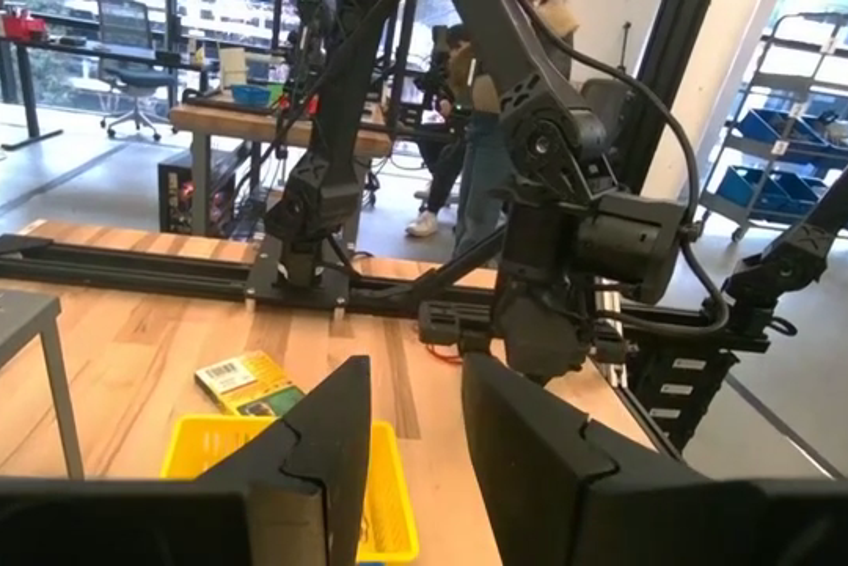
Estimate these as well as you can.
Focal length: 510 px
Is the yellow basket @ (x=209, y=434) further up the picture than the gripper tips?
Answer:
No.
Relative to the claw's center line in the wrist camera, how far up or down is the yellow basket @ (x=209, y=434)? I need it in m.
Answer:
I'd say 0.165 m down.
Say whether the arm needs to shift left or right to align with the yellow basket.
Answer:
Hmm, left.
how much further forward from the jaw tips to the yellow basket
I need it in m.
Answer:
0.206 m ahead.
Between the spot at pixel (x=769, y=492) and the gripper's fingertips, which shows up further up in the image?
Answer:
In the image, the gripper's fingertips appear further up.
